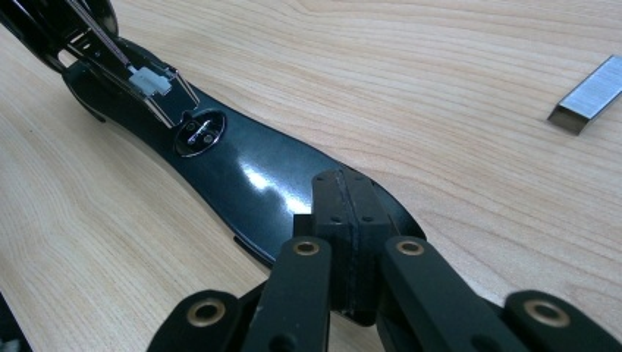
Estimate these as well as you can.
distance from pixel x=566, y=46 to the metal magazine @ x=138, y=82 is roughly 7.7 in
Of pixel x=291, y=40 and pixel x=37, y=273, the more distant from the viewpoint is pixel x=291, y=40.
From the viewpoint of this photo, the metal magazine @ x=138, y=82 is 5.4 in away.
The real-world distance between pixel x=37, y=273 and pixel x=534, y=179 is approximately 8.7 in.
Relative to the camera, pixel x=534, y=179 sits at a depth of 4.7 in.
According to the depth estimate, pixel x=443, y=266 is 2.5 in from the camera.
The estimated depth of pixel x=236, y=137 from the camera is 5.7 in.
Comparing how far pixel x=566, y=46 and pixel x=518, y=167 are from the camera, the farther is pixel x=566, y=46.
